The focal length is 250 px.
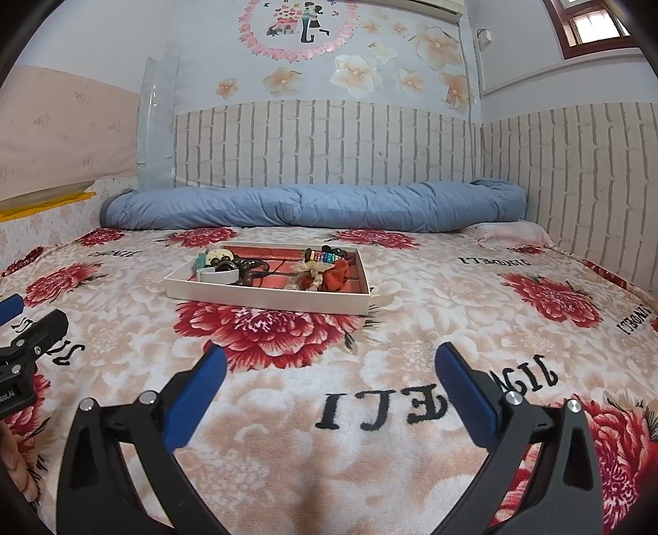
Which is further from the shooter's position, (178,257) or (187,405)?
(178,257)

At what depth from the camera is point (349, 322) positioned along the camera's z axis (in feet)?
1.12

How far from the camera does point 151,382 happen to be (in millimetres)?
191

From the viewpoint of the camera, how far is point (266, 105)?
1.12 metres

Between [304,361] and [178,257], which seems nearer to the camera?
[304,361]

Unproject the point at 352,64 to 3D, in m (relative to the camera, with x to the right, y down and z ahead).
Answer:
(0.123, -1.125, 1.051)

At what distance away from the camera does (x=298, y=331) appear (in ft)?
1.05

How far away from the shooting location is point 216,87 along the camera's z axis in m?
1.05

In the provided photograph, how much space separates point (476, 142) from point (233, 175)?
142.9cm

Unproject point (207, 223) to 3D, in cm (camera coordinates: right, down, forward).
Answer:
(-46.8, -17.8, 88.3)

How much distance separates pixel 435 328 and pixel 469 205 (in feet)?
2.49

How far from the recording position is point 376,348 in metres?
0.28

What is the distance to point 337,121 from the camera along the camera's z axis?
1171mm

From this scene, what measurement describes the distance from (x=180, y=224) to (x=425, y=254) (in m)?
0.89

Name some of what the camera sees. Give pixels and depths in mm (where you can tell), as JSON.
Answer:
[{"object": "shallow cream tray", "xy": [263, 299], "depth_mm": 350}, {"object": "shell bracelet", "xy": [306, 281]}, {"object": "pink pillow", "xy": [512, 236], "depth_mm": 791}, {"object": "rolled blue quilt", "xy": [312, 205], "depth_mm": 903}, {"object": "rainbow bead bracelet", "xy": [324, 257]}, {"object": "orange scrunchie", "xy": [339, 274], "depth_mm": 393}]

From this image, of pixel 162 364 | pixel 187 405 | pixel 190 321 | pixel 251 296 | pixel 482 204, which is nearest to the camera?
pixel 187 405

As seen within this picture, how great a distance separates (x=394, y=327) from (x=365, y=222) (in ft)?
2.09

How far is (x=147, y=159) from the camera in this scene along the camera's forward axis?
1.13m
